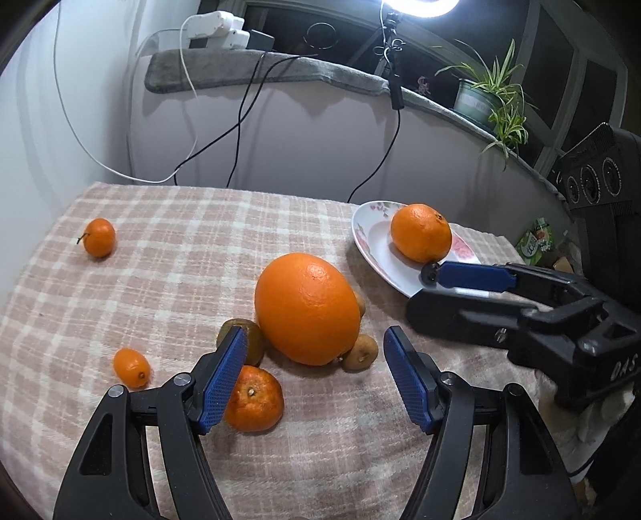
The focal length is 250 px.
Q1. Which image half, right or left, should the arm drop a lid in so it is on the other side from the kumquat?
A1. Right.

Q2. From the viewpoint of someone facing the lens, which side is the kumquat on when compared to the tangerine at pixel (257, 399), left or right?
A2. Right.

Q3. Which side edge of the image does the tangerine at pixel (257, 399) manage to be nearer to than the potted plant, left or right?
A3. Left.

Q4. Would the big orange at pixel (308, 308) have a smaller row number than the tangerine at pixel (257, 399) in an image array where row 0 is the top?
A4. Yes.

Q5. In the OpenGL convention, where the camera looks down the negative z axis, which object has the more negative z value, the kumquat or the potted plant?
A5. The potted plant.

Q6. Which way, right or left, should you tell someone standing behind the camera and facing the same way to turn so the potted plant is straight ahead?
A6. Right.

